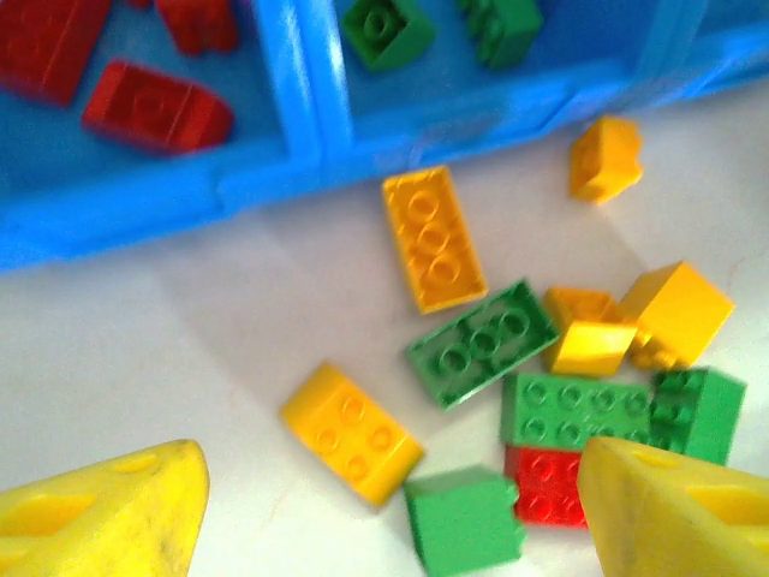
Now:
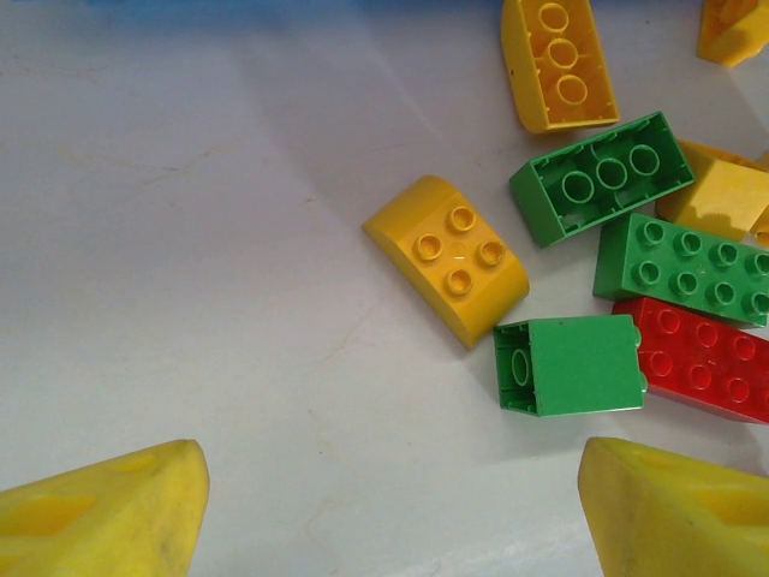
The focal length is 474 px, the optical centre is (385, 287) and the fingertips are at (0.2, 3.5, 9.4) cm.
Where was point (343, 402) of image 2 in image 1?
[275, 568]
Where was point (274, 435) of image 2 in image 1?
out of view
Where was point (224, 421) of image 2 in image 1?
out of view
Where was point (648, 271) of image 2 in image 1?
[536, 426]
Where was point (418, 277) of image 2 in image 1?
[323, 463]
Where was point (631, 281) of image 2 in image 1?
[521, 437]
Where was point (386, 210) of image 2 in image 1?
[294, 398]
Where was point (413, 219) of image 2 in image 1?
[313, 413]
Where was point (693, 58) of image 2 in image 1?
[567, 199]
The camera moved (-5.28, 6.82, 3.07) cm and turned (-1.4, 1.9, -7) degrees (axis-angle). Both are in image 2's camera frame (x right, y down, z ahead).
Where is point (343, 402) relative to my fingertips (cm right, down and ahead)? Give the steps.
Same point in image 1: (275, 568)
Lens distortion: small
Corrected for the turn = (275, 568) rotated by (1.4, -1.9, 7) degrees = (227, 539)
Disparity in y = 539 - 402 = 137 px
Pixels from centre = 539 - 287 = 252 px
Depth = (focal length * move down - pixels from centre * move ahead) / disparity = (474 * 6.82 - 252 * 3.07) / 137 = (3232.68 - 773.64) / 137 = 2459.04 / 137 = 17.9 cm
Right of the camera = (x - centre x) * depth / focal length = (343 - 385) * 17.9 / 474 = -1.6 cm
Down from the camera = (y - centre y) * depth / focal length = (402 - 287) * 17.9 / 474 = 4.3 cm
From the fingertips = (right, down, depth) - fingertips = (-1.6, 4.3, 17.9) - (0.2, 3.5, 9.4) = (-1.8, 0.8, 8.5) cm
Between the fingers? no
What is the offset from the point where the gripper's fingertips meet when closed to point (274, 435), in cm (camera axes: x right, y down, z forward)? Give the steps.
Same point in image 1: out of view, so can't triangulate
Estimated depth ≈ 16.8 cm
Right of the camera = (x - centre x) * depth / focal length = (274 - 385) * 16.8 / 474 = -3.9 cm
Down from the camera = (y - centre y) * depth / focal length = (435 - 287) * 16.8 / 474 = 5.2 cm
From the fingertips = (right, down, depth) - fingertips = (-3.9, 5.2, 16.8) - (0.2, 3.5, 9.4) = (-4.1, 1.7, 7.4) cm
Between the fingers? no
